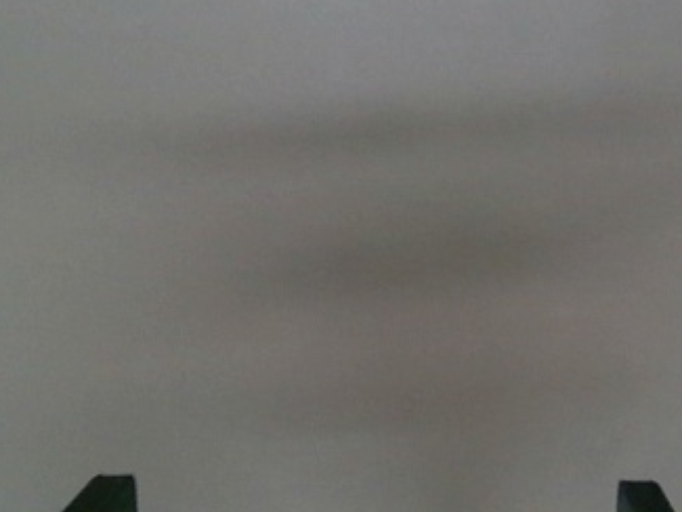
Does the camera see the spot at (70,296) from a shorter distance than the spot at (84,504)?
no
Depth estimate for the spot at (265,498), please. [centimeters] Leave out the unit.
68.9
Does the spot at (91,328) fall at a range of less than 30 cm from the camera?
no
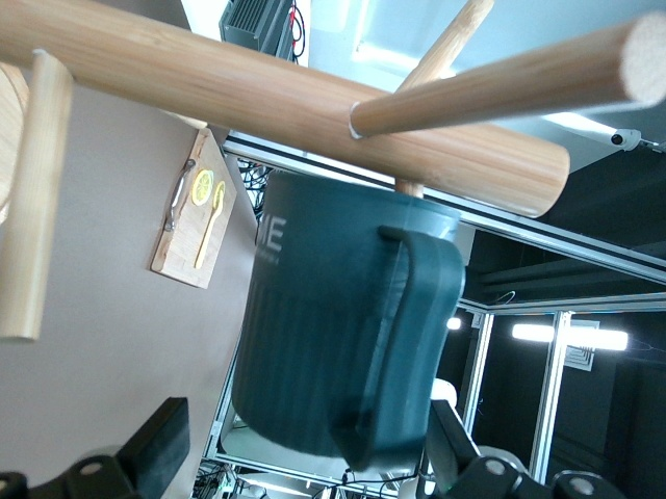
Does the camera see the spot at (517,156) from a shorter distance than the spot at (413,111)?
no
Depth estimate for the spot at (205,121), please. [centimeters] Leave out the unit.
12.5
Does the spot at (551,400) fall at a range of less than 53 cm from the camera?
no
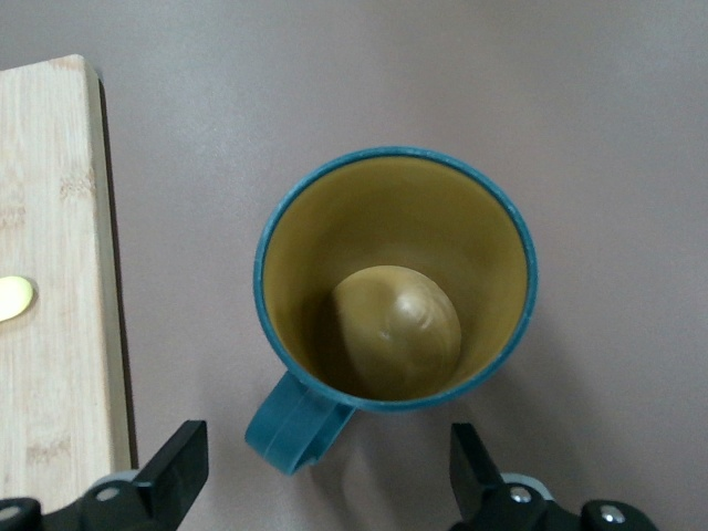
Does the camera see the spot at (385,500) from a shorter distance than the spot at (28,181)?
yes
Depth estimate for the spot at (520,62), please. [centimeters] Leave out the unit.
28.0
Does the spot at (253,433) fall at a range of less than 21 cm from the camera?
yes
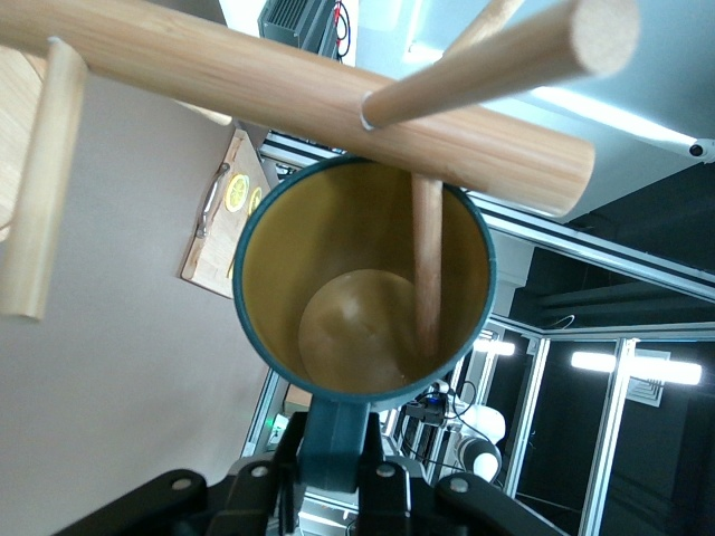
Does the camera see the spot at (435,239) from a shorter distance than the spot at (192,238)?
yes
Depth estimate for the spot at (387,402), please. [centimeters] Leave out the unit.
12.1
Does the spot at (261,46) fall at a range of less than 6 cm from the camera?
no
